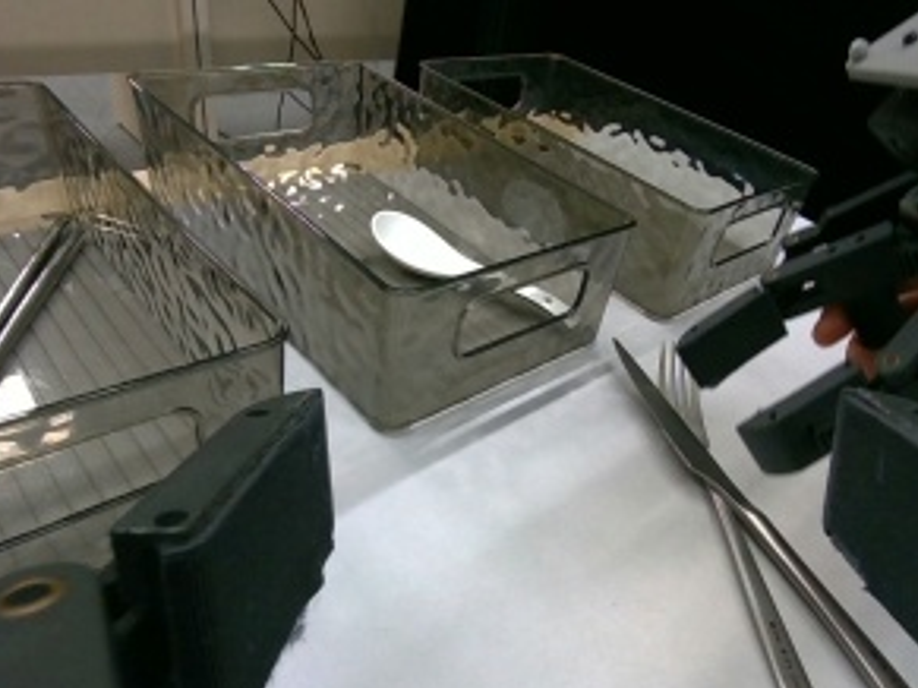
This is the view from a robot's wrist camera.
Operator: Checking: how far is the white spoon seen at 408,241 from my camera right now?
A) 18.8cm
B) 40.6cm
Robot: B)
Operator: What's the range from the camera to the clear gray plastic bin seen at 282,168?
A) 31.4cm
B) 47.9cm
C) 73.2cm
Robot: B)
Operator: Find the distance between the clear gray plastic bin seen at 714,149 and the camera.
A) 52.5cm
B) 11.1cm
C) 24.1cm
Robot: A)
